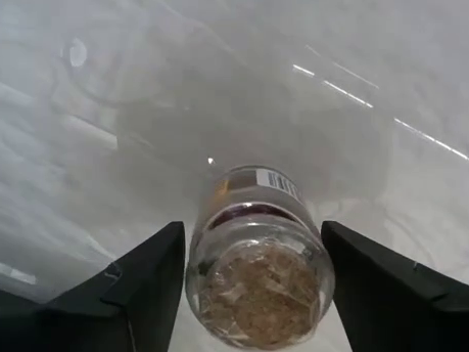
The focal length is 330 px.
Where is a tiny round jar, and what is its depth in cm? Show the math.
Location: (256, 271)
Endpoints: (190, 252), (331, 264)
Size in the image = √((331 - 190)² + (264 - 252)²) = 142 px
Real size ≈ 3.8 cm
Depth = focal length × real size / size in the image = 330 × 3.8 / 142 = 8.8 cm
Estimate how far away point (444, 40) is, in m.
0.115
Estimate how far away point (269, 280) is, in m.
0.084
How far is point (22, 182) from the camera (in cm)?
13.8
